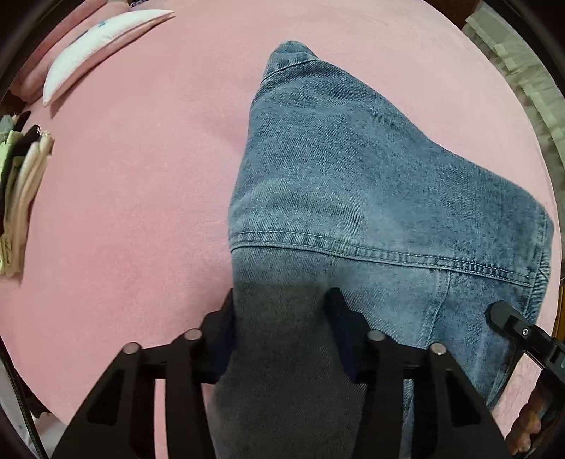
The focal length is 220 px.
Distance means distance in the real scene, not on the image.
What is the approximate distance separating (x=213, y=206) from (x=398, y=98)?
0.252 m

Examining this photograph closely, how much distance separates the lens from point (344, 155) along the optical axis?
13.2 centimetres

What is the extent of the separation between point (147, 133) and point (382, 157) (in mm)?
253

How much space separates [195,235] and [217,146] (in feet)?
0.298

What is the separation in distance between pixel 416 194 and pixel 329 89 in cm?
10.9

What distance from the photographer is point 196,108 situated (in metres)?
0.205

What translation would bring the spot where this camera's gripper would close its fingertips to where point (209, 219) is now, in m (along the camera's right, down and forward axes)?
(-0.063, -0.054, 0.057)

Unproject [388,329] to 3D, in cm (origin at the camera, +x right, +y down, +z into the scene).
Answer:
(7.2, 5.9, 12.2)

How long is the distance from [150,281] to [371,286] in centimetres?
19.1

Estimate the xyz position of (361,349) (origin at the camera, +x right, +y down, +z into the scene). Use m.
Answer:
(0.032, 0.042, 0.072)

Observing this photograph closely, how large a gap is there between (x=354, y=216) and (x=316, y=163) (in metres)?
0.040

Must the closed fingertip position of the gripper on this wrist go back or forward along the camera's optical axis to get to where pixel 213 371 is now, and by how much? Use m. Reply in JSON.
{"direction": "back", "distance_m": 0.066}

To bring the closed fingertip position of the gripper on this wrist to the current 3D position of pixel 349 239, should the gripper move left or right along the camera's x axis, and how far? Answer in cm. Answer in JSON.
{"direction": "right", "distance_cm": 4.2}

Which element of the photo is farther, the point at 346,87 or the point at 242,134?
the point at 242,134

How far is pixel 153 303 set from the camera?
0.179 m

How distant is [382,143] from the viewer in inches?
5.59

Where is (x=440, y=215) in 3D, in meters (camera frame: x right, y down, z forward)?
(0.127, -0.019, 0.137)

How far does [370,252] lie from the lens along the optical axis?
12.8cm

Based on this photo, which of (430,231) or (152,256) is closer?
(430,231)

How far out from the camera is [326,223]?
0.123 metres

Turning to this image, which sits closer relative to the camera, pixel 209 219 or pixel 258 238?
pixel 258 238

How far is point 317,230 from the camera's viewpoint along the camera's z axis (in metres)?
0.121

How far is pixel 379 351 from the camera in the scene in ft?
0.217

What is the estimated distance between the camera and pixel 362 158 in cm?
13.6

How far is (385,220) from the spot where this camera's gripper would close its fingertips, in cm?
8.7
